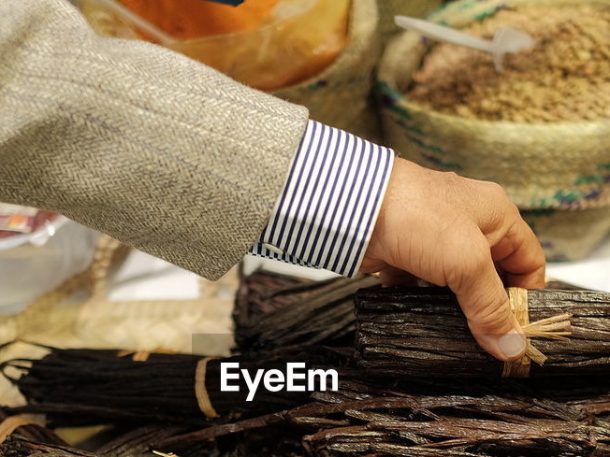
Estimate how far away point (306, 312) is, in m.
0.707
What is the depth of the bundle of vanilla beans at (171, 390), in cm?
67.8
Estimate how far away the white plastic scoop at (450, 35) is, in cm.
85.0
